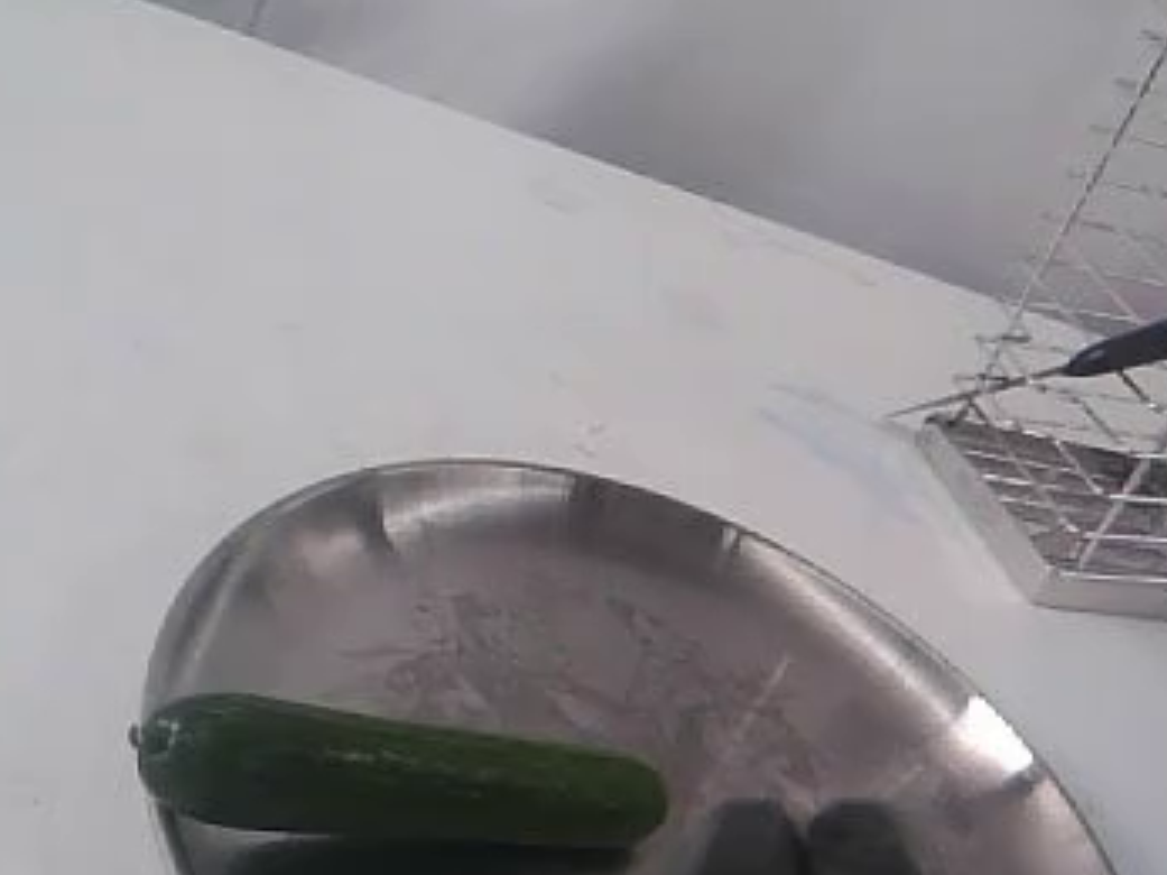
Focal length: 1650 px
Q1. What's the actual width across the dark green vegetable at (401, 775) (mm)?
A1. The dark green vegetable at (401, 775) is roughly 25mm across.

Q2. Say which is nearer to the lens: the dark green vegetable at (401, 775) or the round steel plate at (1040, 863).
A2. Of the dark green vegetable at (401, 775) and the round steel plate at (1040, 863), the one in front from the camera's view is the dark green vegetable.

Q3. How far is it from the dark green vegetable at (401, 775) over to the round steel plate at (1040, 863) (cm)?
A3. The distance separating the dark green vegetable at (401, 775) and the round steel plate at (1040, 863) is roughly 18.3cm.

